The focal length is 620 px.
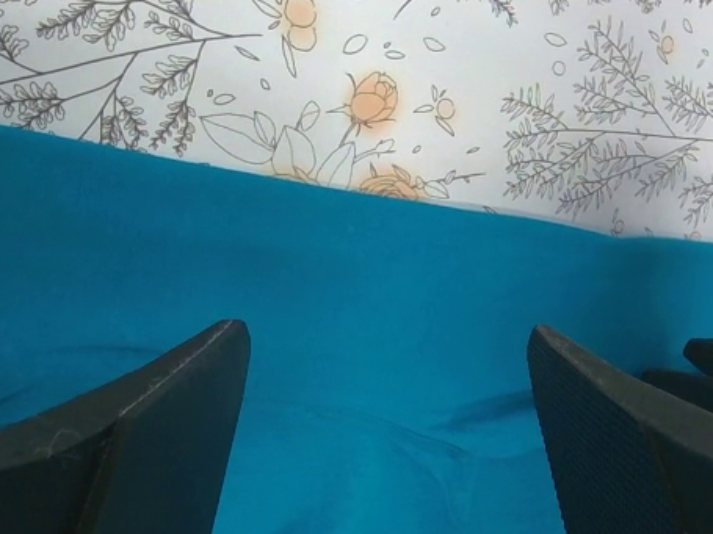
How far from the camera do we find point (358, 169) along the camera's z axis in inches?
8.64

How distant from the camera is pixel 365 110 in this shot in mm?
215

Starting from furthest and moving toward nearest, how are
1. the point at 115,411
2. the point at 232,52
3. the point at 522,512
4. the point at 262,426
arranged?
the point at 522,512
the point at 262,426
the point at 232,52
the point at 115,411

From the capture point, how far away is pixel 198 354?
119mm

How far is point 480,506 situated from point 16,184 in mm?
229

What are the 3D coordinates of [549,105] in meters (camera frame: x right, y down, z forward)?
(0.079, -0.066, 0.245)

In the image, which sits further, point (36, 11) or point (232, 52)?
point (232, 52)

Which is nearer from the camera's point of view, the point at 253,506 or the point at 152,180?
the point at 152,180

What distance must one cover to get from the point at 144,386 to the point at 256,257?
0.109 metres

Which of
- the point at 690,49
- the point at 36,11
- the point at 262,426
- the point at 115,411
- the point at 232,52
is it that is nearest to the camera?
the point at 115,411

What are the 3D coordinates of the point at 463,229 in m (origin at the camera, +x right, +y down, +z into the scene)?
(0.042, -0.015, 0.238)

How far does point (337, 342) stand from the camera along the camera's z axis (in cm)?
22.6

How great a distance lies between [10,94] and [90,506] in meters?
0.138

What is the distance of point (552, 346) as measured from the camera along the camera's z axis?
0.124m

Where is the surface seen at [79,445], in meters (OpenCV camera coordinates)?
(-0.033, 0.022, 0.076)

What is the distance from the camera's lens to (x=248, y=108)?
19.9 centimetres

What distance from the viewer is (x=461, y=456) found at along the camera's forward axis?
26.6cm

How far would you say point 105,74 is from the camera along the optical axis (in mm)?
180

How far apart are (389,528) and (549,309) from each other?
0.117 meters

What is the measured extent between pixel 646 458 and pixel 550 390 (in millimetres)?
47

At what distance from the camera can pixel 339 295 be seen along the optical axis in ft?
0.729

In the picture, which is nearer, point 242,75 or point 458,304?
point 242,75

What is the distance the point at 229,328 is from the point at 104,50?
96mm
